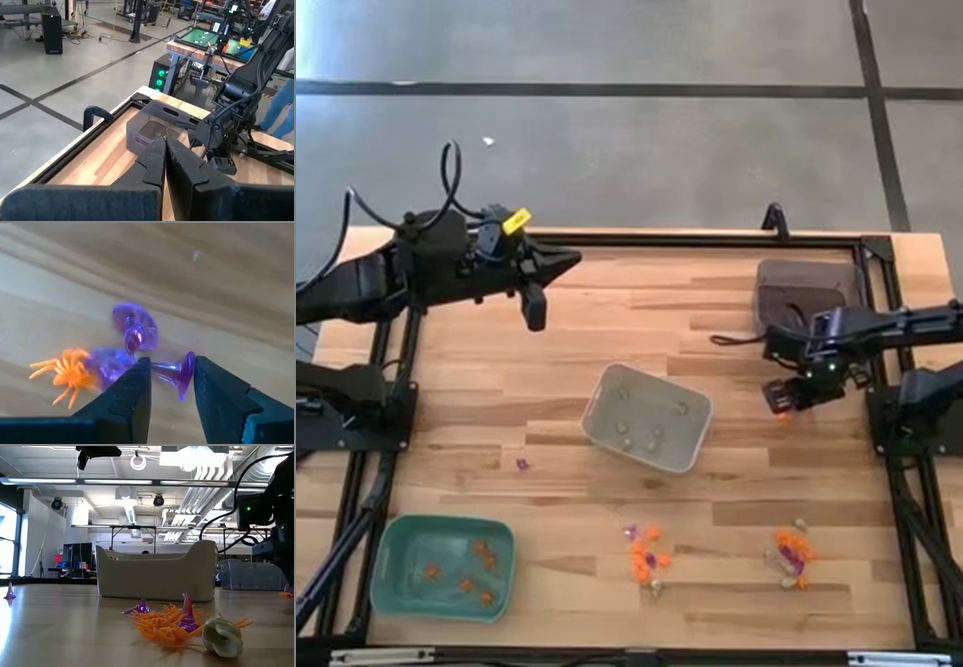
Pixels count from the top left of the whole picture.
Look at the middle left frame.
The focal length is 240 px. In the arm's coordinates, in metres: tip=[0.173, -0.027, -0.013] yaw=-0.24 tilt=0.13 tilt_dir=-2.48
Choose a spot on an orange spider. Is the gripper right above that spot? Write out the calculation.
Orange spider: at (69, 373)
Spot straight below the gripper: (176, 365)
Gap right in the picture ≈ -0.048 m
Gap up in the picture ≈ -0.005 m
Picture right, in the arm's axes = (cos(yaw), sin(yaw)) = (cos(-0.24), sin(-0.24)) = (0.971, -0.238)
Picture up, in the arm's axes = (-sin(yaw), cos(yaw)) = (0.238, 0.971)
Move = gap right × picture right + gap up × picture up = -0.048 × (0.971, -0.238) + (-0.005) × (0.238, 0.971) = (-0.048, 0.007) m
New position = tip + move = (0.173, -0.027) + (-0.048, 0.007) = (0.125, -0.020) m
Length of the move = √((-0.048)² + 0.007²) = 0.049 m
Lined up (within 0.02 m)? 0.049 ≥ 0.02, so no
